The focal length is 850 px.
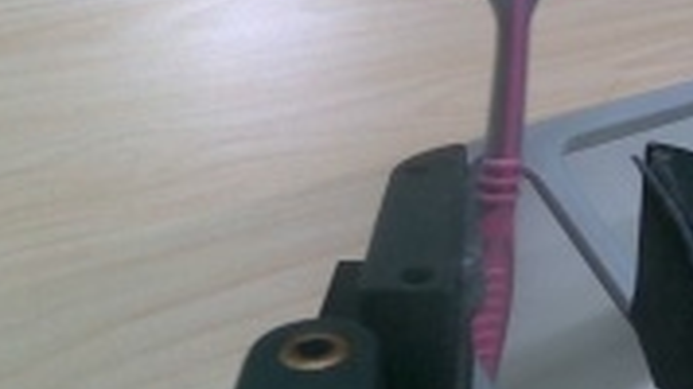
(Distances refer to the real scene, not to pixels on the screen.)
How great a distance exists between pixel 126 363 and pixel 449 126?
14.0 centimetres

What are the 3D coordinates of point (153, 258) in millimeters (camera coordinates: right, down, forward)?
(-56, 19, 263)

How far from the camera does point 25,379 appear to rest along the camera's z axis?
23.6 centimetres

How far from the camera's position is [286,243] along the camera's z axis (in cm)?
27.2

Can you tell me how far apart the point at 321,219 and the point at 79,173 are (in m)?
0.076

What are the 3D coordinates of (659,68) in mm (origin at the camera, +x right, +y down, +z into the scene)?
(138, -56, 355)

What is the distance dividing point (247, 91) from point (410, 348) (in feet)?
0.803

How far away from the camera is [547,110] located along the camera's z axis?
327 mm

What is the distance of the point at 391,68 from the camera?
1.081ft

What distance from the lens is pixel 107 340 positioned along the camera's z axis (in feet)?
0.805

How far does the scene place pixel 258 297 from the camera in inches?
10.16

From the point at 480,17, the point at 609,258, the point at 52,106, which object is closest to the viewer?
the point at 609,258

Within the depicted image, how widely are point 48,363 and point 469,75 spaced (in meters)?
0.182

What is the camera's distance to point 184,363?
24.3 centimetres

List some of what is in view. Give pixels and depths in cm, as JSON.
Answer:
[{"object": "toothbrush", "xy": [508, 9], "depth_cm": 10.7}]

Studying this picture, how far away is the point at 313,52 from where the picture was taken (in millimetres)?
329

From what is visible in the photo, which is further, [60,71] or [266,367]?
[60,71]

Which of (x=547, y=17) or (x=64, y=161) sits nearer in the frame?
(x=64, y=161)
